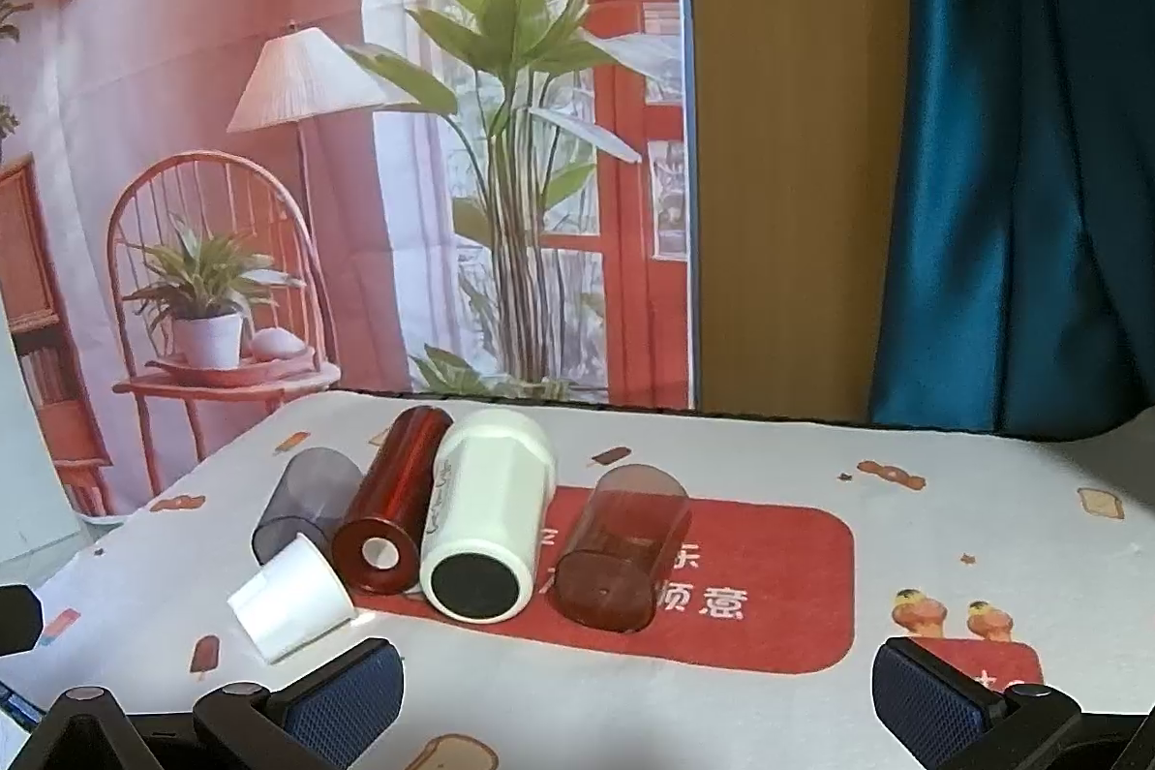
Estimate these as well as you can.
If a tool sweeps the white paper cup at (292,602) leftward in the camera image, does the white paper cup get closer to the white tumbler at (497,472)?
A) no B) yes
A
Suppose the lens faces north horizontally: is the white paper cup more to the east or west of the image centre?
A) west B) east
A
In a NumPy image array indexed as img[row, col] with row 0 at the top, is the row index of the white tumbler larger than that of the white paper cup?
A) no B) yes
A
